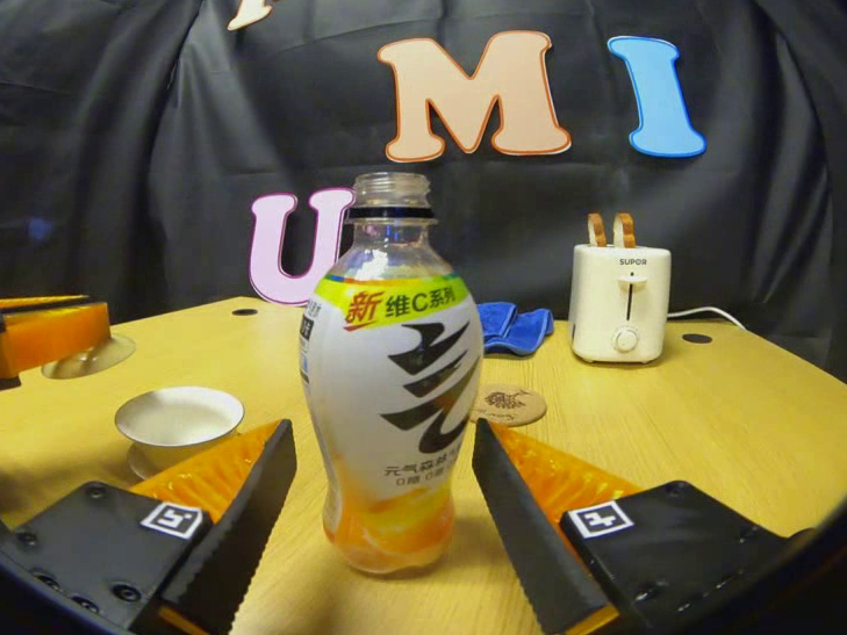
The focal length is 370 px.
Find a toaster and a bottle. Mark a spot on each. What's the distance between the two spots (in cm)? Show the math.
Toaster: pixel (621, 301), depth ≈ 40.0 cm
Bottle: pixel (393, 384), depth ≈ 10.5 cm
Gap across the image ≈ 28.7 cm
Depth gap = 40.0 − 10.5 = 29.5 cm
Total distance = √(gap across the image² + depth gap²) = √(28.7² + 29.5²) = 41.2 cm
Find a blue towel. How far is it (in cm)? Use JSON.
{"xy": [515, 324], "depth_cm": 60.4}
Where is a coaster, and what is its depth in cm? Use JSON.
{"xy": [509, 406], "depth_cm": 33.2}
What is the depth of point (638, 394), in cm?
32.2
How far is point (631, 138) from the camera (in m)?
0.564
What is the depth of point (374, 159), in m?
0.786
